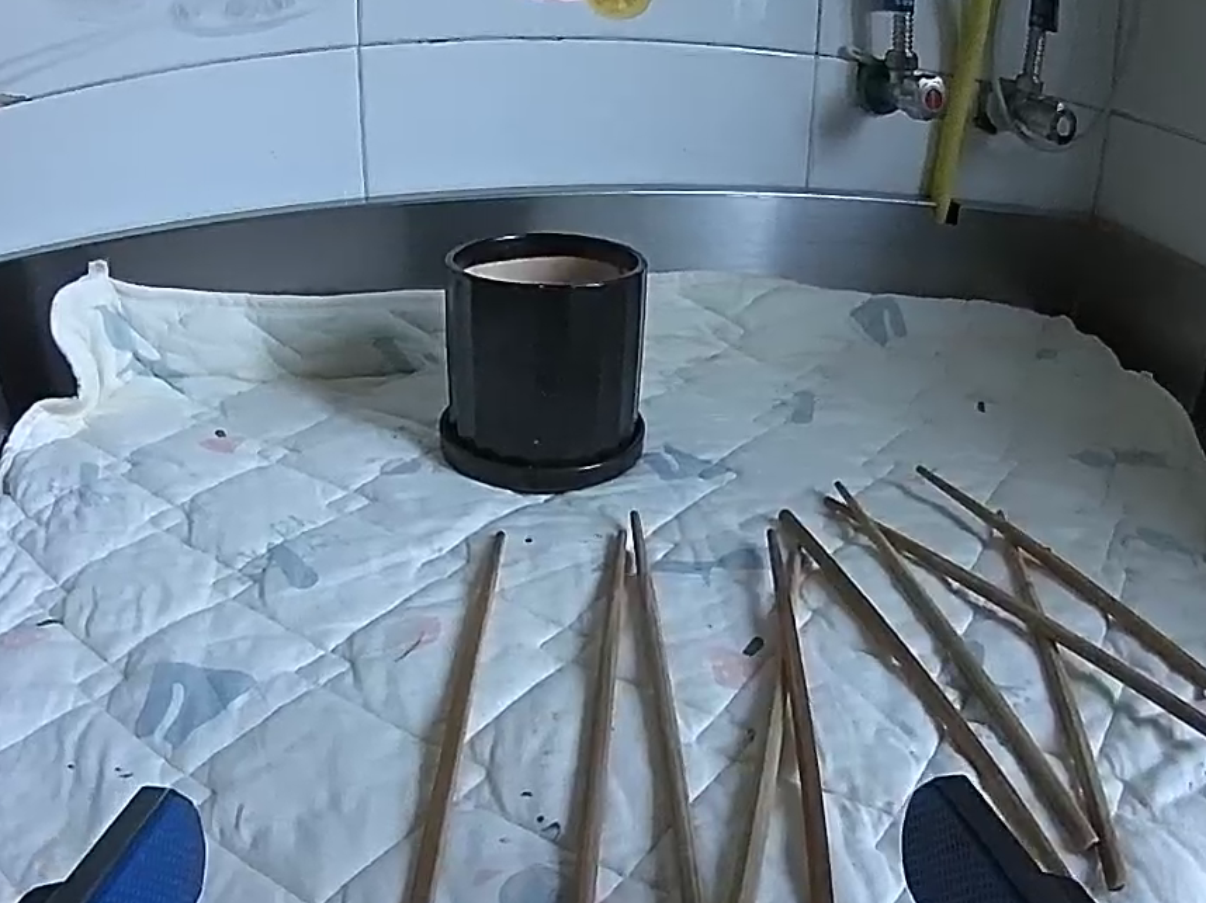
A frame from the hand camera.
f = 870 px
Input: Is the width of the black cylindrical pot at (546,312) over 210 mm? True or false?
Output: False
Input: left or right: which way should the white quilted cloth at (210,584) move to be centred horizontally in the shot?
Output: Right
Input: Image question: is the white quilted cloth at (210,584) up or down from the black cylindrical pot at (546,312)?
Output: Down
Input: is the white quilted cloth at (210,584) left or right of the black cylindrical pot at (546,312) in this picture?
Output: Left
